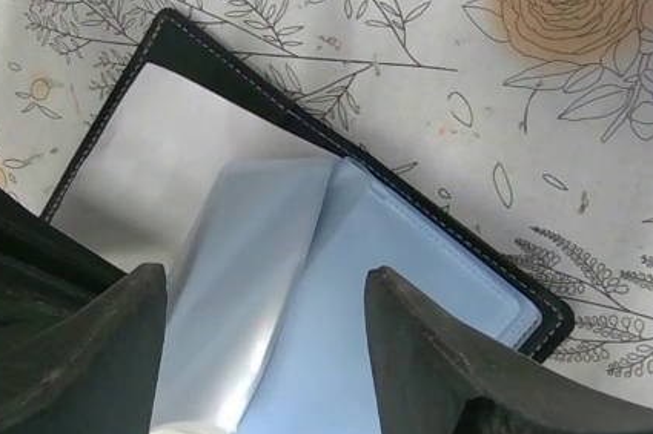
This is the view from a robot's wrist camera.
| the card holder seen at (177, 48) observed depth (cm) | 21.7 |
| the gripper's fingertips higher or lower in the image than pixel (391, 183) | lower |
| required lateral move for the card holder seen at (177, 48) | left |
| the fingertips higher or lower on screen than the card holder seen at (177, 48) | lower |
